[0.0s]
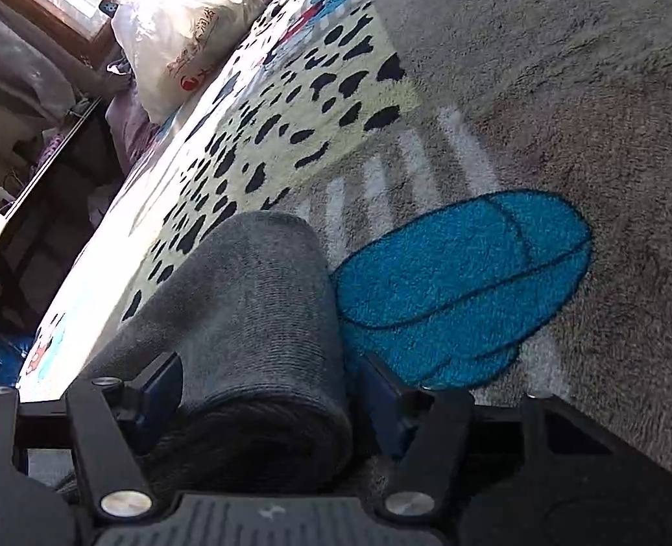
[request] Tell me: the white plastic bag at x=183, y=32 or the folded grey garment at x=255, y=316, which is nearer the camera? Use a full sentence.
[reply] Comparing how far the white plastic bag at x=183, y=32 and the folded grey garment at x=255, y=316 are from the camera, the nearer is the folded grey garment.
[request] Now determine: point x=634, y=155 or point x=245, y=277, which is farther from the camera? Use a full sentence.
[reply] When point x=634, y=155 and point x=245, y=277 are compared by camera distance, the farther is point x=245, y=277.
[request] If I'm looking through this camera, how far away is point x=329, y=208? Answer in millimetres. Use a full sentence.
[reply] Point x=329, y=208 appears at a camera distance of 234 mm.
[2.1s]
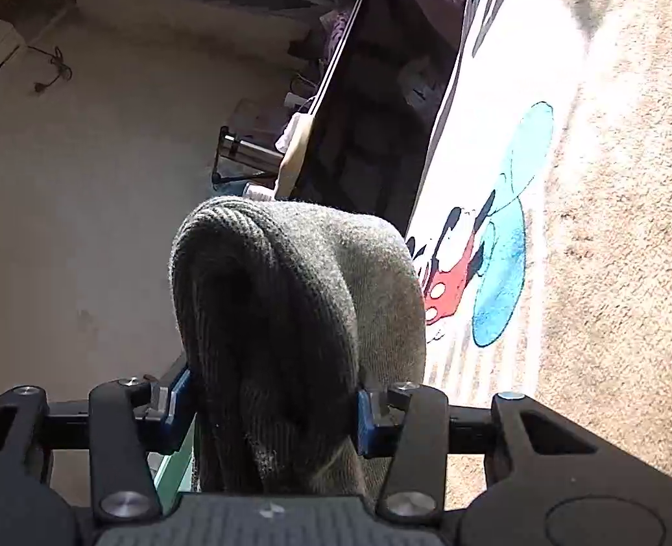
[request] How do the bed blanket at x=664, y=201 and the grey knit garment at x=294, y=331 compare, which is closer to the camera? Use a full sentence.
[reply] Of the grey knit garment at x=294, y=331 and the bed blanket at x=664, y=201, the one nearer the lens is the grey knit garment.
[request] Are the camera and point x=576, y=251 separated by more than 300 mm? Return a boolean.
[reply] False
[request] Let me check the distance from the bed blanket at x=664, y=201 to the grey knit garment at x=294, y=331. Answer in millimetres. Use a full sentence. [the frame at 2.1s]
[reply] A string stretched from the bed blanket at x=664, y=201 to the grey knit garment at x=294, y=331 would measure 156 mm.
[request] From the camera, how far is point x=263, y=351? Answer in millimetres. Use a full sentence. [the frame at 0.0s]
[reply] Along the camera's viewing axis, point x=263, y=351 is 126 mm out.
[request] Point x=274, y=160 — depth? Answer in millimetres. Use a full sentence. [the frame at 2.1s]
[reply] From the look of it, point x=274, y=160 is 1370 mm from the camera.
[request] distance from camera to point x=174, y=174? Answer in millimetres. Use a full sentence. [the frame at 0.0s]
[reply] The photo places point x=174, y=174 at a depth of 583 mm.
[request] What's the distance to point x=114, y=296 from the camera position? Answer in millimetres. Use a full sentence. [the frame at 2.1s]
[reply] From the lens, point x=114, y=296 is about 1413 mm away.
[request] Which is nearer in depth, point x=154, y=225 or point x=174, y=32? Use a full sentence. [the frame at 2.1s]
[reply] In the depth comparison of point x=154, y=225 and point x=174, y=32, the closer one is point x=154, y=225.
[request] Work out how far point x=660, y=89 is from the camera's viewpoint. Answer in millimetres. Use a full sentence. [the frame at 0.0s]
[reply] From the lens, point x=660, y=89 is about 124 mm away.
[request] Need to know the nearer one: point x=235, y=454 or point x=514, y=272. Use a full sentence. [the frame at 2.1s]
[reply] For point x=235, y=454 versus point x=514, y=272, closer to the camera is point x=235, y=454.
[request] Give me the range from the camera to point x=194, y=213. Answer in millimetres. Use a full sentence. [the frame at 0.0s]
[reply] The z-distance from the camera to point x=194, y=213 is 391 mm.
